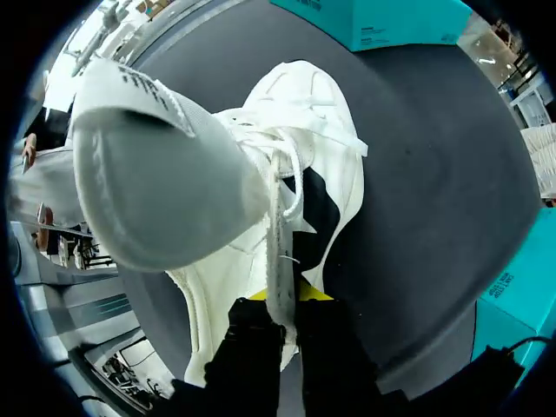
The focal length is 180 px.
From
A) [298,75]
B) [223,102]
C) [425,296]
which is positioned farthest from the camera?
[223,102]

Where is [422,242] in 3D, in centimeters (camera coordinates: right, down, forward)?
(14.3, 3.2, 16.1)

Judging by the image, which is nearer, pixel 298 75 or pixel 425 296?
pixel 425 296

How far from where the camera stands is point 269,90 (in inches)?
7.13

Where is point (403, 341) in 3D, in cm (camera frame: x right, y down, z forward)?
(14.3, 16.3, 15.7)

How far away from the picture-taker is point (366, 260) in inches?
6.90

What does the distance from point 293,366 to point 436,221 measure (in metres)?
0.258

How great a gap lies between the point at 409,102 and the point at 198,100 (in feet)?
1.048

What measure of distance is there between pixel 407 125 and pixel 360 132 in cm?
6.5

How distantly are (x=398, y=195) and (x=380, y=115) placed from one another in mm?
97

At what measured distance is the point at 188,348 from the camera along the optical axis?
229mm

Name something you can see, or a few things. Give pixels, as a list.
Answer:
- shoe (303, 113)
- tongue (165, 183)

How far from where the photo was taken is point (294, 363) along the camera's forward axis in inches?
7.30

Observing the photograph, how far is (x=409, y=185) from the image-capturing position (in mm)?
167

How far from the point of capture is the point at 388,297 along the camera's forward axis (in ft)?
0.547

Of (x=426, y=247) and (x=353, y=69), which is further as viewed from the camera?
(x=353, y=69)

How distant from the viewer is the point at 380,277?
17.1 cm

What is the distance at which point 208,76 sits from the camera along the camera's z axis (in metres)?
0.235
